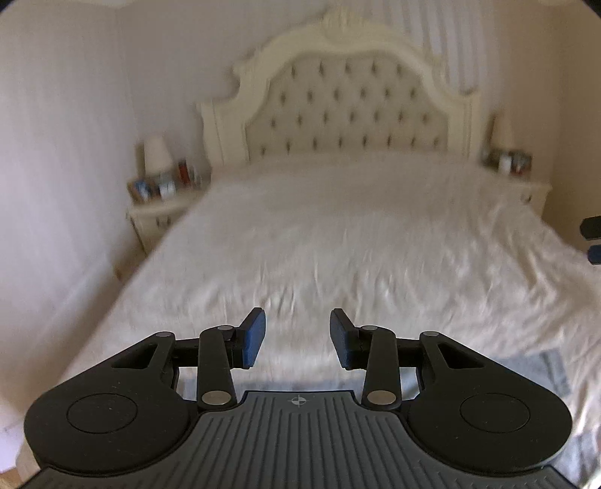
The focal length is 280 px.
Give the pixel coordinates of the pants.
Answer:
(552,371)

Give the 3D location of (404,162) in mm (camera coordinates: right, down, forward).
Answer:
(595, -506, 1447)

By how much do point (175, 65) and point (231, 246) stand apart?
166.3cm

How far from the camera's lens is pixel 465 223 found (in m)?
0.94

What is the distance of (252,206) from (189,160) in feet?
3.79

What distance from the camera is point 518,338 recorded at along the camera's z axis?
50.1cm

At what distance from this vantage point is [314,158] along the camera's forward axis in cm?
159.2

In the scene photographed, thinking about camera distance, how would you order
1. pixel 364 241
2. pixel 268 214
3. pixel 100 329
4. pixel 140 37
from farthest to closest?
1. pixel 140 37
2. pixel 268 214
3. pixel 364 241
4. pixel 100 329

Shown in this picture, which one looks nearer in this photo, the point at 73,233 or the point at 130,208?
the point at 73,233

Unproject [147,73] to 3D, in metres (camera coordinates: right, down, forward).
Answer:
(-1.204, -1.410, 1.629)

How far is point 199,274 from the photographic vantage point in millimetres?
818

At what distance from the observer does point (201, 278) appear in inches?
31.48

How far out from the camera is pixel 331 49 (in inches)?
55.38

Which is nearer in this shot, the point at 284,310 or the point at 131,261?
the point at 284,310

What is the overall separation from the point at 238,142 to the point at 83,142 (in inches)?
44.33

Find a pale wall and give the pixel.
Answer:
(56,150)

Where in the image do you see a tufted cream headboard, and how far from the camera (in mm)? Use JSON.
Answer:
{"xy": [345, 109], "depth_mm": 1601}

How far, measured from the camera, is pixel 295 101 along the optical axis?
1.64 m

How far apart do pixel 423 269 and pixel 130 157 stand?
84.25 inches

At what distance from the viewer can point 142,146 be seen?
1908 millimetres

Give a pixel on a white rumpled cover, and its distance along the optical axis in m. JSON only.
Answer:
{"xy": [357, 245], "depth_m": 0.894}
